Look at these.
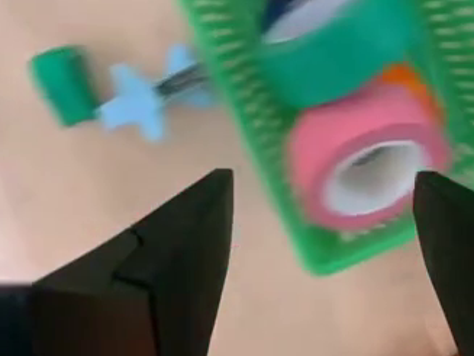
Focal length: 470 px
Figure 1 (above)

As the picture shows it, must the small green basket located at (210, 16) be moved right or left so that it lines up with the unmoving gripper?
Right
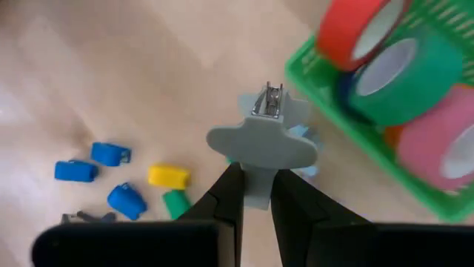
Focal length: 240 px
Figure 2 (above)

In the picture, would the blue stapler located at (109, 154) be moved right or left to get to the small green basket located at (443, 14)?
Right
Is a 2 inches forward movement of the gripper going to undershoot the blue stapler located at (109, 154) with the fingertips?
Yes
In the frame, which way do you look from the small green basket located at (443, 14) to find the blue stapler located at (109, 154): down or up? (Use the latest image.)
Down
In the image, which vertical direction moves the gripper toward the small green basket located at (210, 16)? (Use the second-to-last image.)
Up
